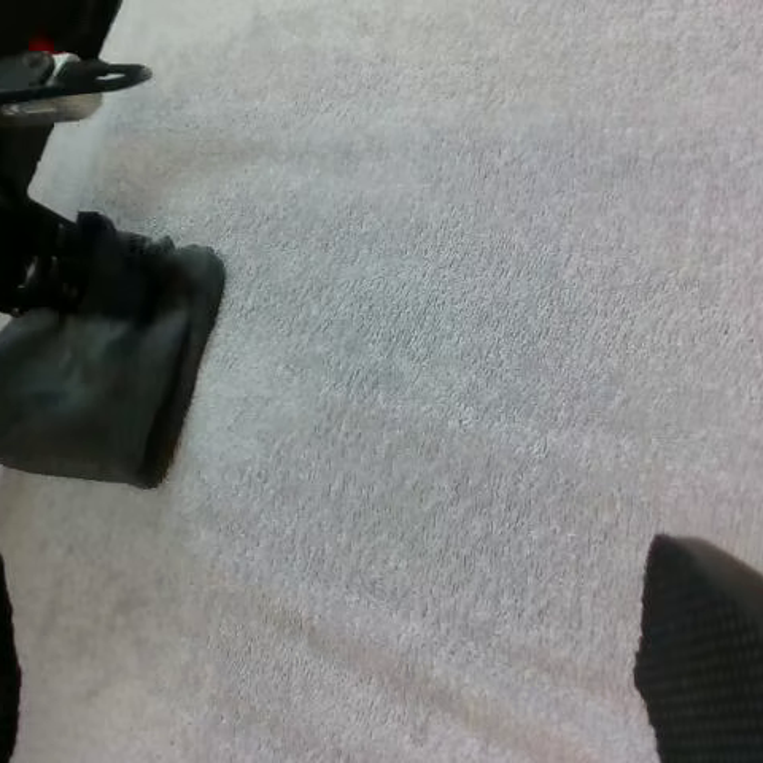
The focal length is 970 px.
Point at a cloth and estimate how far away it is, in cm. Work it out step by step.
Pixel: (83, 393)
Endpoints: (40, 473), (114, 231)
Size in the image = √((114 − 40)² + (473 − 231)²) = 253 px
True size ≈ 14.8 cm
Depth = focal length × true size / size in the image = 970 × 14.8 / 253 = 56.7 cm
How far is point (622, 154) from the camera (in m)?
0.45
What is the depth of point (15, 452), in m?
0.57
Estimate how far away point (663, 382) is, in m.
0.40
